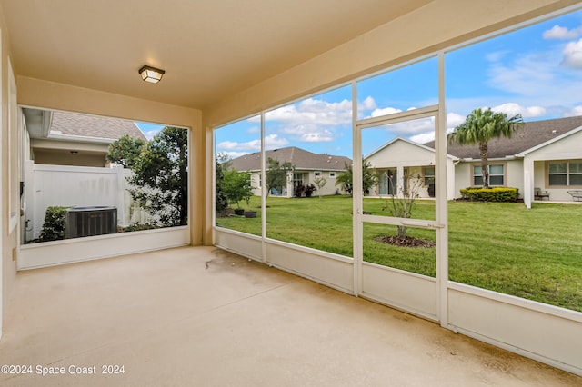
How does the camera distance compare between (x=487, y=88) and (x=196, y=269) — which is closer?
(x=487, y=88)

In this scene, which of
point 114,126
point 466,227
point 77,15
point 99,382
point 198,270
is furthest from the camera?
point 114,126

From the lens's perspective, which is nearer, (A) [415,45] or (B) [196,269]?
(A) [415,45]

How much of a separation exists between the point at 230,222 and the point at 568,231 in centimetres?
510

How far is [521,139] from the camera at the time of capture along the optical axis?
2.46 meters

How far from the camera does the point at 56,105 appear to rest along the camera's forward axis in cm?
430

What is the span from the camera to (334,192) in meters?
4.23

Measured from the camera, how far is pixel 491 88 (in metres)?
2.72

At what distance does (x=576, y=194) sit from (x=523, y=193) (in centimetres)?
44

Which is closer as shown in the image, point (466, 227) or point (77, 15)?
point (77, 15)

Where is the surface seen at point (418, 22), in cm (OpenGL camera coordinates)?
(116, 155, -249)

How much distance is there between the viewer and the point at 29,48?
3201 millimetres

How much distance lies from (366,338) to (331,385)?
0.66 meters

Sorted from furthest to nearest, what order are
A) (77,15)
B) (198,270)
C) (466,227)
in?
(198,270) > (466,227) > (77,15)

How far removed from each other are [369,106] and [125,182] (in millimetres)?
4685

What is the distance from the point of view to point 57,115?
15.0 ft

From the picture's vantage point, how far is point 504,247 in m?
3.34

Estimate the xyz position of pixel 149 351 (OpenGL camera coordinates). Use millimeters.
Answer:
(-1107, -1235, -2148)

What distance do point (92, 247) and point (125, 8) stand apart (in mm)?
4029

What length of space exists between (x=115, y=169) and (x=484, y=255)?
20.2 feet

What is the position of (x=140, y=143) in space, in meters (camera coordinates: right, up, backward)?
(-2.97, 1.00, -5.42)

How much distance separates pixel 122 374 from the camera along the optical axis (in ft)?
6.19

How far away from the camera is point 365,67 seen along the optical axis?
9.52 feet
